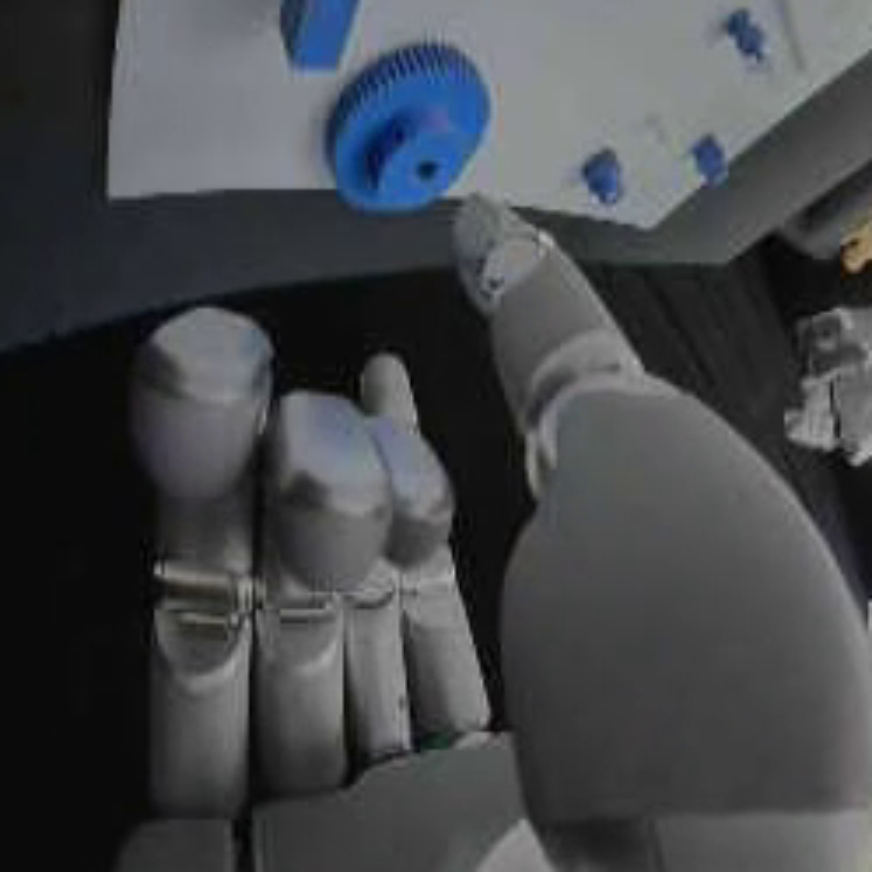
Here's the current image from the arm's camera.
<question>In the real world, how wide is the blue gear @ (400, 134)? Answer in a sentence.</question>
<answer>The width across the blue gear @ (400, 134) works out to 0.057 meters.</answer>
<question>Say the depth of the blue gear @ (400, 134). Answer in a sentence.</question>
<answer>The image puts the blue gear @ (400, 134) at a depth of 0.137 meters.</answer>
